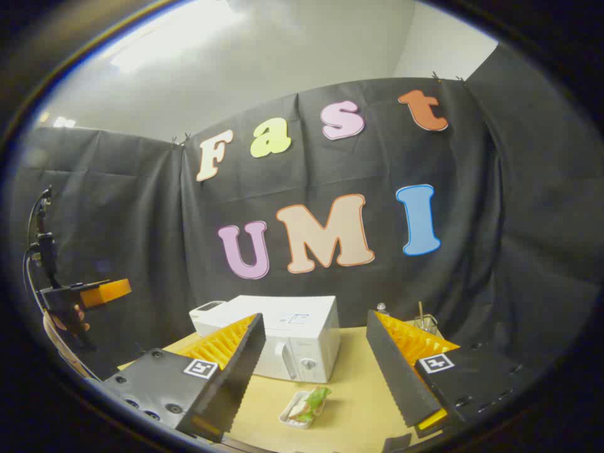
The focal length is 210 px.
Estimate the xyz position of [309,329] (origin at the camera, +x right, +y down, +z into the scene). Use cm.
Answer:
(1.7, 29.3, 44.7)

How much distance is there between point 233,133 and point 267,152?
30.8 cm

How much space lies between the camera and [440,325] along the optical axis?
2.086ft

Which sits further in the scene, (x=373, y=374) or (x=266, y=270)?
(x=266, y=270)

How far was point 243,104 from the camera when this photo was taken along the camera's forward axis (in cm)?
95.5

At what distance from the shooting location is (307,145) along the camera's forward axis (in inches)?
32.28

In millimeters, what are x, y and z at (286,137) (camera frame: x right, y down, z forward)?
(-75, -467, 851)

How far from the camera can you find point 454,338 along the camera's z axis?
0.60 meters

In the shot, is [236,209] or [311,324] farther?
[236,209]

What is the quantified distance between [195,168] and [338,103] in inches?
35.24

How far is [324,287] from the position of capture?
80.1 centimetres

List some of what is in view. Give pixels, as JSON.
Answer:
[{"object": "counter", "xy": [350, 396]}, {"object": "food", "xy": [306, 406]}]

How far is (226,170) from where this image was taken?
0.97m

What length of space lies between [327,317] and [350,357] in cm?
24.0

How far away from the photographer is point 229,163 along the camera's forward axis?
95.9 cm

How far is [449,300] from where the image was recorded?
628 mm

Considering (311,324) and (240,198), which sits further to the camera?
(240,198)

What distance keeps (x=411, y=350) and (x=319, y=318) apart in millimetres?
475
